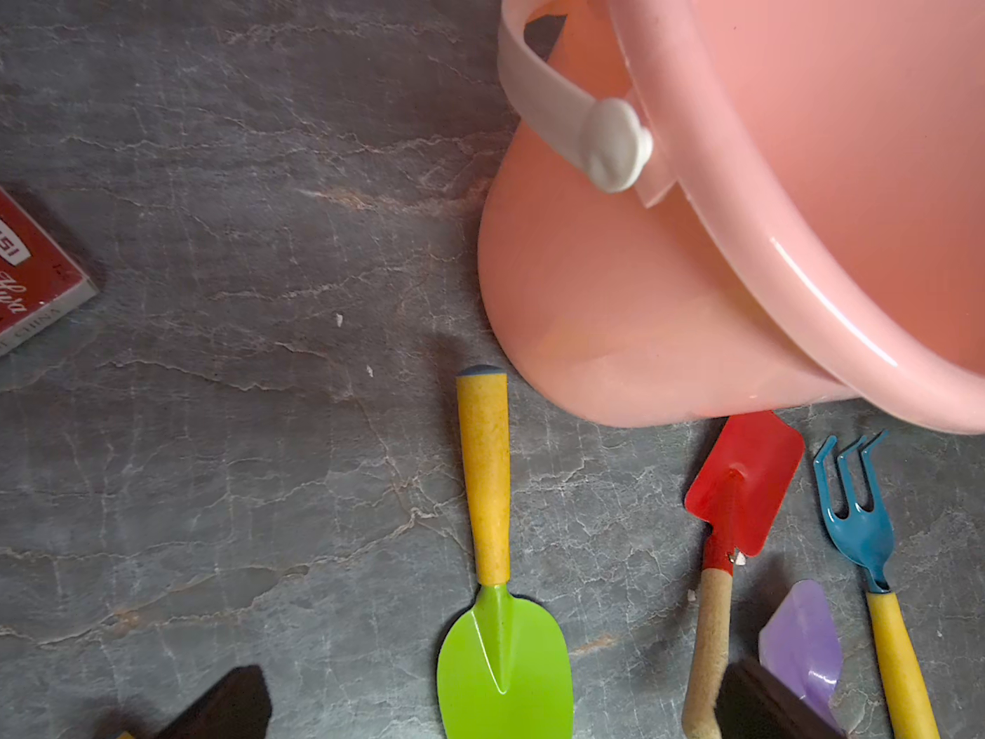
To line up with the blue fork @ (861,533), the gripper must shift right.
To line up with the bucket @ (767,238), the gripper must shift right.
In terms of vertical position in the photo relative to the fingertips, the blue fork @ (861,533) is further up.
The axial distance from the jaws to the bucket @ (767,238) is 0.04m.
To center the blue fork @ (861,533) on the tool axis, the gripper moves 0.28m to the right and 0.15m down.
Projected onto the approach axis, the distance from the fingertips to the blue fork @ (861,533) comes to 0.22m.
